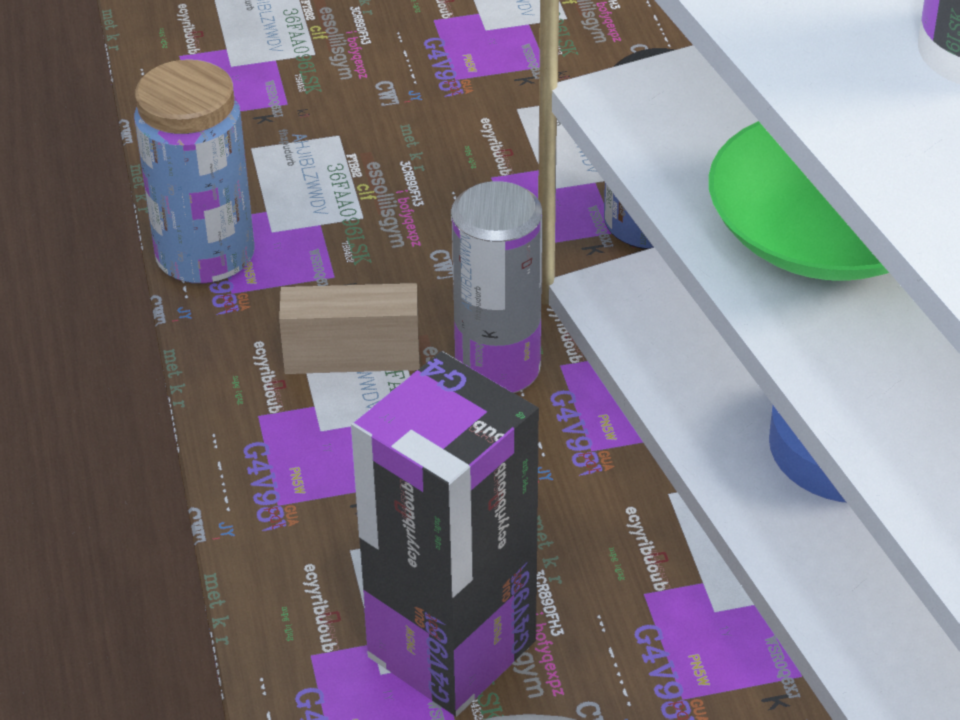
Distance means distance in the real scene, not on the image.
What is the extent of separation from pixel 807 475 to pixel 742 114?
21.3cm

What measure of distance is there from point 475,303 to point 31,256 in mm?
1385

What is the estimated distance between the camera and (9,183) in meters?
2.69

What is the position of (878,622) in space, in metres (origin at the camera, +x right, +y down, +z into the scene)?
(0.219, 0.144, 1.211)

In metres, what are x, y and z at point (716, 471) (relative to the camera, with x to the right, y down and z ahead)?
(0.139, 0.065, 1.294)

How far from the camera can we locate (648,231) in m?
1.23

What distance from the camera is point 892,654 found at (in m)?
1.20

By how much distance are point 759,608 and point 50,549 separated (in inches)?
46.72

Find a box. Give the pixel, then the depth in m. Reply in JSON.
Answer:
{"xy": [448, 529], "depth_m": 1.082}

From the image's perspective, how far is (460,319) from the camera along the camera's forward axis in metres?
1.33

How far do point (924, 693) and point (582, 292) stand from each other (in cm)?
36.4

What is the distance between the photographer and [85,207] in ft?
8.70

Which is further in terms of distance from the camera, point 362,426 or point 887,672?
point 887,672

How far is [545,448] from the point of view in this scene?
4.366 ft

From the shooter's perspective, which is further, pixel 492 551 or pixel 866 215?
pixel 492 551

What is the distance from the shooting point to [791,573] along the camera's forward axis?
1.24 meters

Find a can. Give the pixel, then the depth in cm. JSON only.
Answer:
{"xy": [498, 282], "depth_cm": 129.3}

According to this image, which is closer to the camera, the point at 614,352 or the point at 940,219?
the point at 940,219

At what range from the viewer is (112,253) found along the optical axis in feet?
8.50
